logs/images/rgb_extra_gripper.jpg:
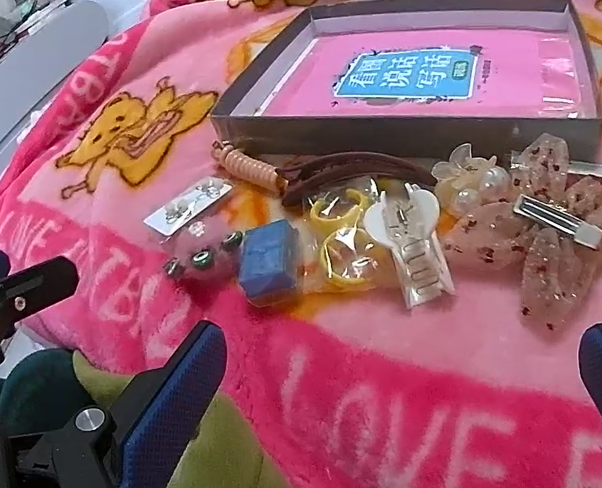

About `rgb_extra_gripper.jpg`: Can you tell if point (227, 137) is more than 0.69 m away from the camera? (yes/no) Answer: No.
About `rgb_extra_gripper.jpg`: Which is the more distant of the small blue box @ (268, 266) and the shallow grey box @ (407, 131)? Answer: The shallow grey box.
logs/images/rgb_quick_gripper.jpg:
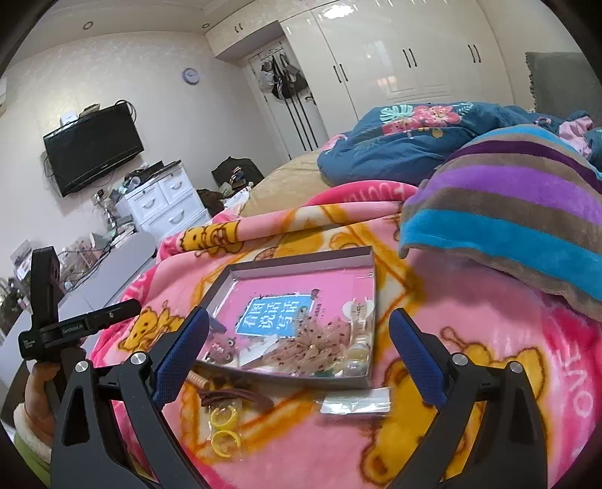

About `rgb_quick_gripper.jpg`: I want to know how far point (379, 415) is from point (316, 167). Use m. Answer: Roughly 1.171 m.
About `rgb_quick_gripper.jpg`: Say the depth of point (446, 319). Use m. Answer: Roughly 0.239 m.
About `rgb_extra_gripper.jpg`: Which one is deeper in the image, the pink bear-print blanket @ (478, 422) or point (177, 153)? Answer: Point (177, 153).
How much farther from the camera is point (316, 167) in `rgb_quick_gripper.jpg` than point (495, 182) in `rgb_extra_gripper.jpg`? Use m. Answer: 0.946 m.
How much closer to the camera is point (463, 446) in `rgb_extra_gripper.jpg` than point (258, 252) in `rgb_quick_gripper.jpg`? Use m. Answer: 0.397 m.
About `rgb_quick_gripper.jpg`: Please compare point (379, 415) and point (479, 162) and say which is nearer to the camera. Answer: Point (379, 415).
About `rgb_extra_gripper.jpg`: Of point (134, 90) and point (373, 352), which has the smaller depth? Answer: Point (373, 352).
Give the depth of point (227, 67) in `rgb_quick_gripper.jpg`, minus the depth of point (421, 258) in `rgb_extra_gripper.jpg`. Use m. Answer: 2.187 m.
